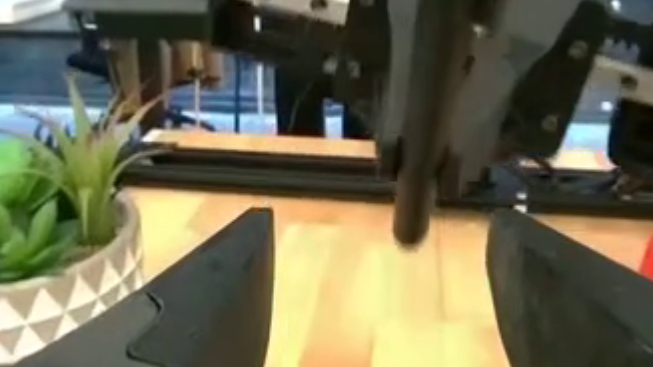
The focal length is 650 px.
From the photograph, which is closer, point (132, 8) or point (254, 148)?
point (254, 148)

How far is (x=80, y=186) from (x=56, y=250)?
0.036 meters

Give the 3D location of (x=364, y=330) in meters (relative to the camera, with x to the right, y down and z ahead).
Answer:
(0.027, 0.104, 0.473)

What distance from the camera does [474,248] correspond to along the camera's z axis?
580 mm

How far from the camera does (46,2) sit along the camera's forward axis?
196.8 centimetres

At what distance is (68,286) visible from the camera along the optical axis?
30.3cm

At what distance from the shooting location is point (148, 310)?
0.071m

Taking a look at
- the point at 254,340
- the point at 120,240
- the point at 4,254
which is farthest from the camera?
the point at 120,240

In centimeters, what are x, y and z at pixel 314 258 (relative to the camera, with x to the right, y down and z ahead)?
(-1.1, 6.3, 56.2)

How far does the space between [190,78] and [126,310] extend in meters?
2.432

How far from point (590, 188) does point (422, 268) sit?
0.697 feet

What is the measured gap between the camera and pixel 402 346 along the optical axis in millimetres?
457

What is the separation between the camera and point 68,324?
0.310 meters

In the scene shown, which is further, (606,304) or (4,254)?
(4,254)

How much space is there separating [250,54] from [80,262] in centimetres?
14.2

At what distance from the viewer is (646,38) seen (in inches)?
7.93

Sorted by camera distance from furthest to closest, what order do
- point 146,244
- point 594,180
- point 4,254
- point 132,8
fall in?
1. point 132,8
2. point 594,180
3. point 146,244
4. point 4,254

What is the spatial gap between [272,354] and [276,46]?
0.267 metres

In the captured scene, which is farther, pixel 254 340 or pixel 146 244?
pixel 146 244

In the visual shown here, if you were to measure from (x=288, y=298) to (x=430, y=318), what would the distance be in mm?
108

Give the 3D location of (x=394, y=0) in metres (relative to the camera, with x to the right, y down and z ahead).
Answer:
(0.020, -0.055, 0.191)

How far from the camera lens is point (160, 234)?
59.8 centimetres

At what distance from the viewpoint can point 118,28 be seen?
99.0cm
